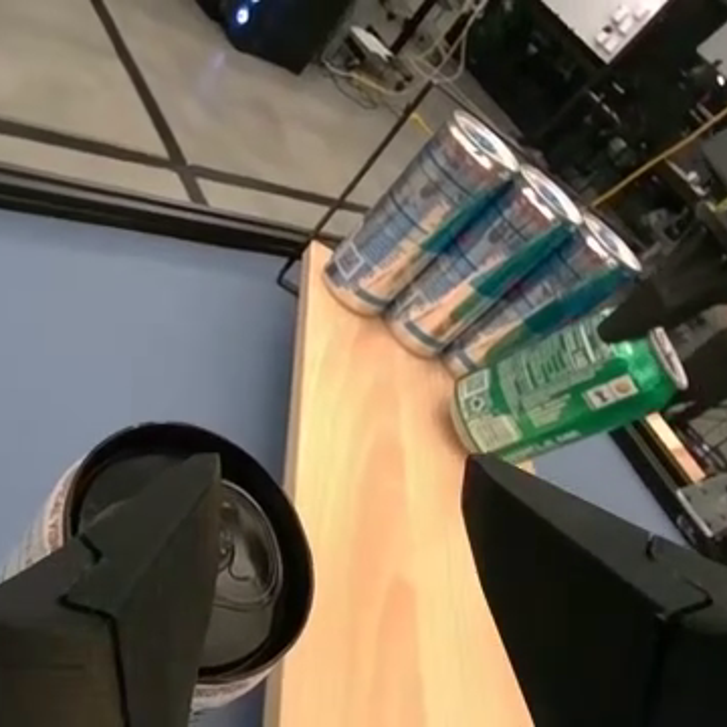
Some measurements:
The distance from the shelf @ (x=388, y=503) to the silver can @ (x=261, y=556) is 0.23 metres.
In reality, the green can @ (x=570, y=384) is 0.06 metres wide.
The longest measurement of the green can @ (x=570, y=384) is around 0.13 metres.
